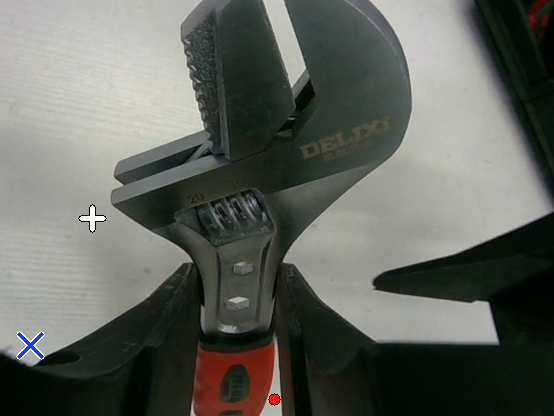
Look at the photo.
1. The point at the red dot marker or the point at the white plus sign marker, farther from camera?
the point at the red dot marker
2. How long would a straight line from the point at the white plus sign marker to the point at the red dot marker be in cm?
20.3 cm
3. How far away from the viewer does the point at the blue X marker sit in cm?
24.7 cm
